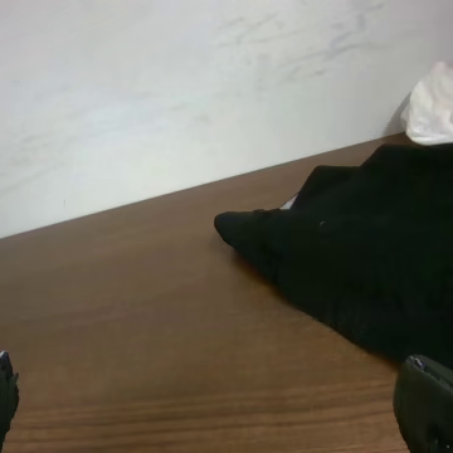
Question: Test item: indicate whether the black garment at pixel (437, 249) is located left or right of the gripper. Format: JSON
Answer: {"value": "right"}

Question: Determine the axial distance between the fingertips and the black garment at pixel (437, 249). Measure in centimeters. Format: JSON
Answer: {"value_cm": 22.6}

